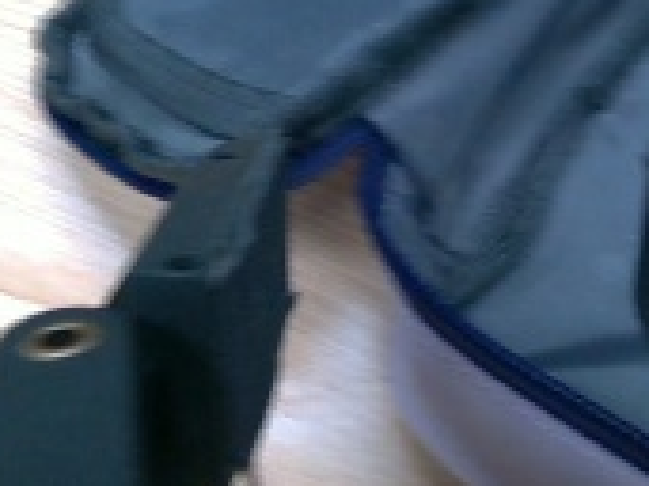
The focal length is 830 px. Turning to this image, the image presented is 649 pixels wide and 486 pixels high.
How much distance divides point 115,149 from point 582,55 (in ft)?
0.35

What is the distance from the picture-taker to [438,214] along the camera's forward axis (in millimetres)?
169

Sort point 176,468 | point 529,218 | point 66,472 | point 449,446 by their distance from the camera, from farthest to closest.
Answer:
point 529,218, point 449,446, point 176,468, point 66,472

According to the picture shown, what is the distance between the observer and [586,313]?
0.16 meters

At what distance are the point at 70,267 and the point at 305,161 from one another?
0.191 ft

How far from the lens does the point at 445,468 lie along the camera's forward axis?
0.15 meters

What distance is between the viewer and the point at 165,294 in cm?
7.6

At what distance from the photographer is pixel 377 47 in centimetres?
16.5

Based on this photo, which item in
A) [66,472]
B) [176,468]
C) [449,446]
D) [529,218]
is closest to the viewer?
[66,472]

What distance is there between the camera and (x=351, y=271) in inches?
6.84

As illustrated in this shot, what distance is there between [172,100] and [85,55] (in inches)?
1.17

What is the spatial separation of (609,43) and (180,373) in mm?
151

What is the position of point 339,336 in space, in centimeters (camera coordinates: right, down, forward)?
(0.3, 1.8, 16.7)

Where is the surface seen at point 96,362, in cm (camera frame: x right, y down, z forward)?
(-1.9, 1.0, 7.1)

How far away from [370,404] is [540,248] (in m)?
0.05

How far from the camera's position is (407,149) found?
16.5cm

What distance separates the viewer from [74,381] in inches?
2.72

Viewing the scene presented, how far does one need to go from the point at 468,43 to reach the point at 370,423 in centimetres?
8.1

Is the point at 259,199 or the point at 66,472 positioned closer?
the point at 66,472

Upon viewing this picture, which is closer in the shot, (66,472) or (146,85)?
(66,472)

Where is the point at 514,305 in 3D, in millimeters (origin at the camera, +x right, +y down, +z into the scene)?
(39, 13, 166)

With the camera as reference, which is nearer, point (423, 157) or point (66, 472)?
point (66, 472)

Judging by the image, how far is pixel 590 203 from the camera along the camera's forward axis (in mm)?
174
